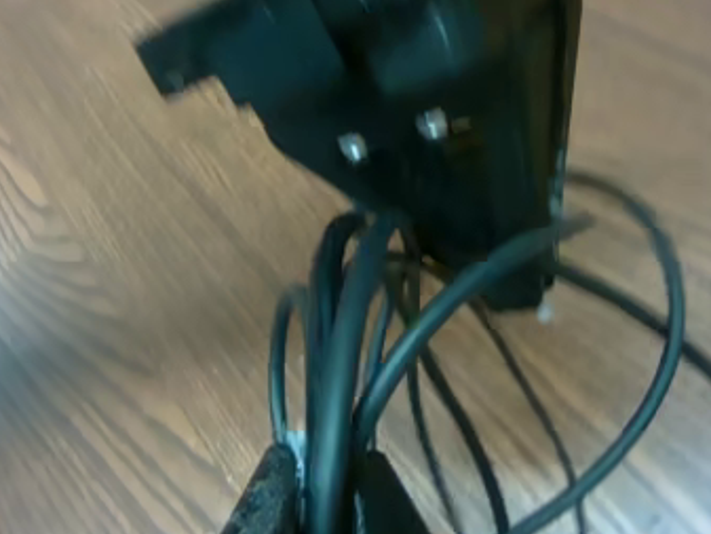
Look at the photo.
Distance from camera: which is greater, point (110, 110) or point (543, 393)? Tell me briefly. From the camera's viewpoint, the farther of point (110, 110) and point (543, 393) is point (110, 110).
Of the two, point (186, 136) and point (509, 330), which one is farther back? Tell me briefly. Of point (186, 136) and point (509, 330), the one with the larger depth is point (186, 136).
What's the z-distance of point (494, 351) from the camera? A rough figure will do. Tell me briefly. Seen from the camera, point (494, 351) lies at a depth of 36 cm.
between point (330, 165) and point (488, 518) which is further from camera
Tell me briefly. Looking at point (330, 165) and point (488, 518), the one further back is point (488, 518).
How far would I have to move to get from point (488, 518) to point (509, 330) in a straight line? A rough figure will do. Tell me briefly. The distance from point (488, 518) to point (509, 330) is 10 cm.
